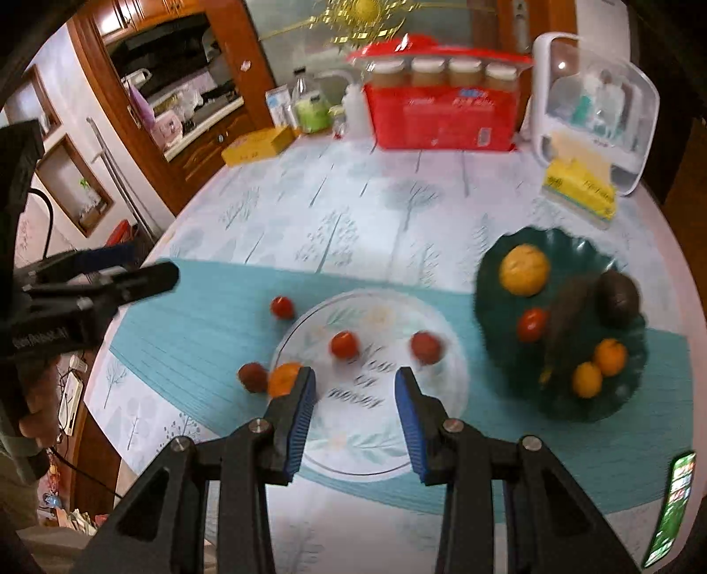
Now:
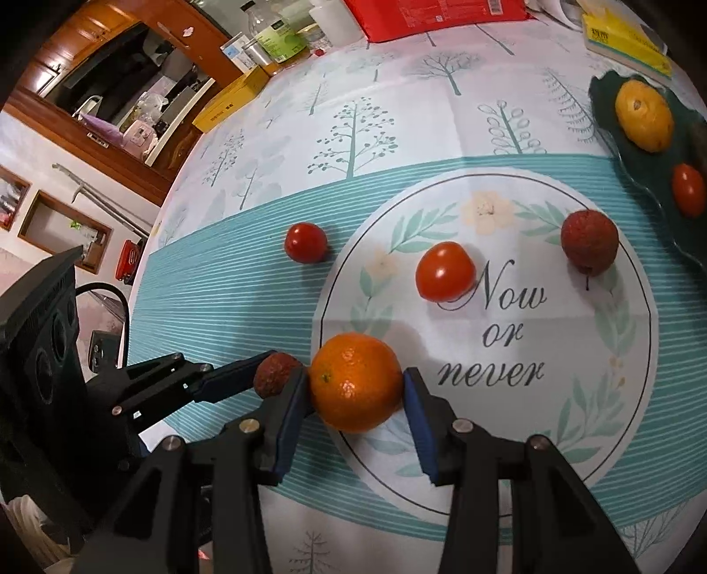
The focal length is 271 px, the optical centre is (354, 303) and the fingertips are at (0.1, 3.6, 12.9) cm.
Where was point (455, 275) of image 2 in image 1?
[348, 348]
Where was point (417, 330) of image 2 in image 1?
[326, 368]
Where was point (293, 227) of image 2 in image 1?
[279, 296]
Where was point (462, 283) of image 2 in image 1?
[352, 352]
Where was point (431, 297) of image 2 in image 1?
[335, 355]
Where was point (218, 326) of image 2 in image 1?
[215, 336]
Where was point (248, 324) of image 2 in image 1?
[236, 341]
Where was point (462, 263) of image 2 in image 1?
[353, 343]
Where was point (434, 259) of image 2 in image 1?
[339, 338]
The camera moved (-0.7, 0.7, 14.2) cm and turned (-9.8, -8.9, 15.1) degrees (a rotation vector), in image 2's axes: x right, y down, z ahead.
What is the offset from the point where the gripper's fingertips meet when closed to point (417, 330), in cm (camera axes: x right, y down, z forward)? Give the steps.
Same point in image 1: (326, 368)
Lens distortion: small
With the camera's turn undone = (326, 368) rotated by (9.8, 8.9, -15.1) degrees = (379, 320)
Shift in x = 379 − 417 = -38 px
Pixels from centre = 379 − 354 = 25 px
Depth = (focal length × move right − pixels from centre × move ahead) / shift = (271 × (-0.7) − 25 × 14.2) / (-38) = (-189.7 − 355) / (-38) = -544.7 / (-38) = 14.3 cm
Right of the camera = (x − centre x) × depth / focal length = (417 − 354) × 14.3 / 271 = 3.3 cm
Down from the camera = (y − centre y) × depth / focal length = (330 − 303) × 14.3 / 271 = 1.4 cm
From the fingertips = (right, down, depth) − fingertips = (3.3, 1.4, 14.3) − (0.1, 3.6, 12.9) = (3.2, -2.2, 1.4) cm
Would the fingertips close on that exact spot? no
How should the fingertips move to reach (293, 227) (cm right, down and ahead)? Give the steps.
Same point in image 1: (279, 296)
Lens distortion: too large to triangulate
Depth by eye ≈ 16.2 cm
Right of the camera ≈ -3.8 cm
Down from the camera ≈ -4.8 cm
From the fingertips = (right, down, depth) − fingertips = (-3.8, -4.8, 16.2) − (0.1, 3.6, 12.9) = (-3.9, -8.4, 3.3) cm
Would the fingertips close on that exact spot? no
